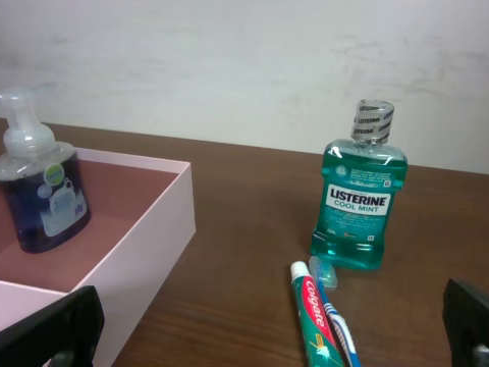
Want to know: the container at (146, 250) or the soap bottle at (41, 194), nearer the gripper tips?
The container.
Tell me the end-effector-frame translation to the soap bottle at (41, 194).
Left 8.8 inches; down 3.1 inches; forward 8.8 inches.
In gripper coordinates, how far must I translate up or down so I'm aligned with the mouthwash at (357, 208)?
Down 3.3 inches.
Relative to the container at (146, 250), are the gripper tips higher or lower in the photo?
Lower.
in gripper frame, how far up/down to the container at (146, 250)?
Down 3.8 inches.
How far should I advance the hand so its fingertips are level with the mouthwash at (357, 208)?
8.2 inches.
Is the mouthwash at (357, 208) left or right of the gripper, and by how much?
Right 3.6 inches.
